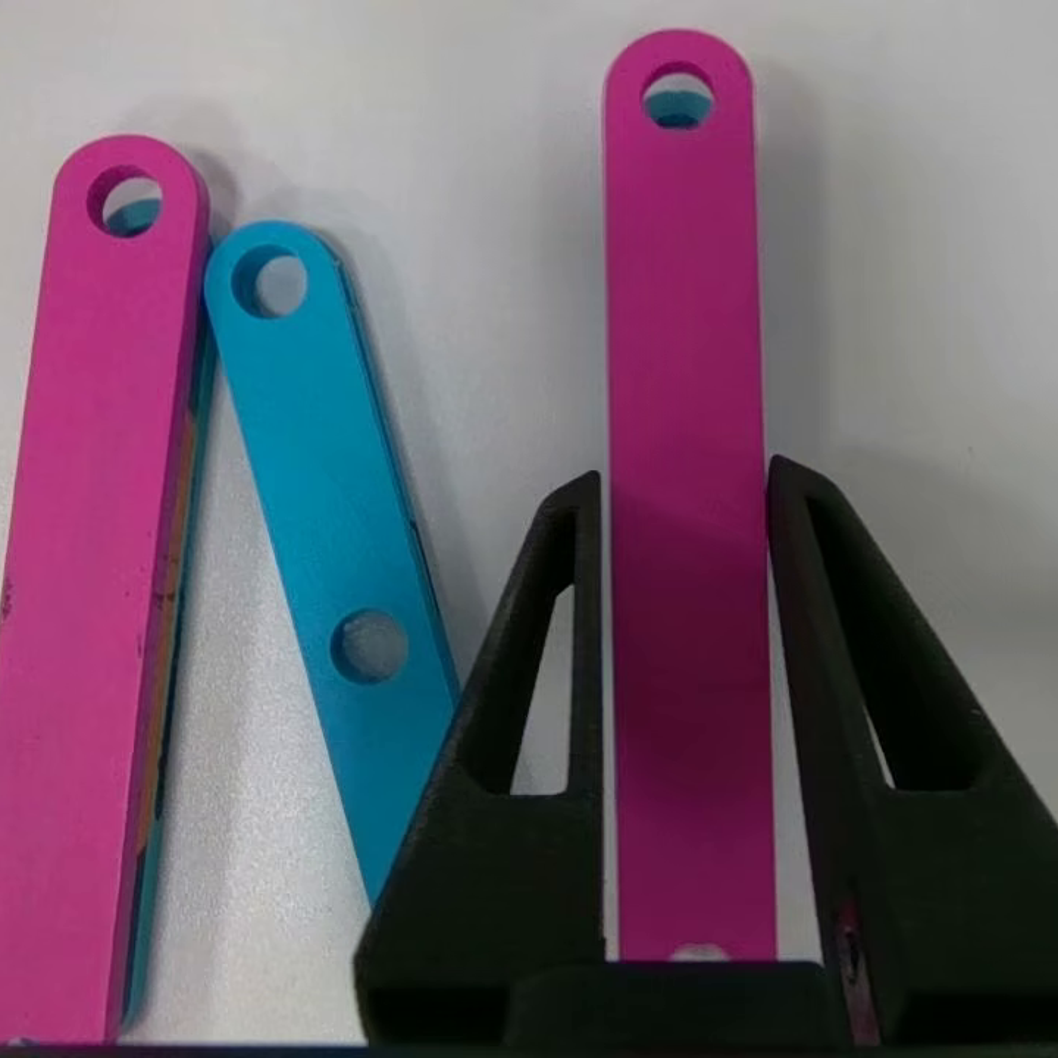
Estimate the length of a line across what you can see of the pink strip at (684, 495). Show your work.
Actual size ≈ 1.9 cm
Opposite edges: (610, 497), (763, 494)
Apparent size = sqrt((763 - 610)^2 + (497 - 494)^2) = 153 px
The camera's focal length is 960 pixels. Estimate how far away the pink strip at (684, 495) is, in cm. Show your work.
Depth = focal length * actual size / apparent size = 960 * 1.9 / 153 = 11.9 cm
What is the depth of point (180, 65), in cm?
13.4
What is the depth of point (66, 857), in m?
0.121
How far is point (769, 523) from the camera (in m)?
0.120
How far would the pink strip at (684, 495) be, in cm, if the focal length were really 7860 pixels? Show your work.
Depth = focal length * actual size / apparent size = 7860 * 1.9 / 153 = 97.6 cm
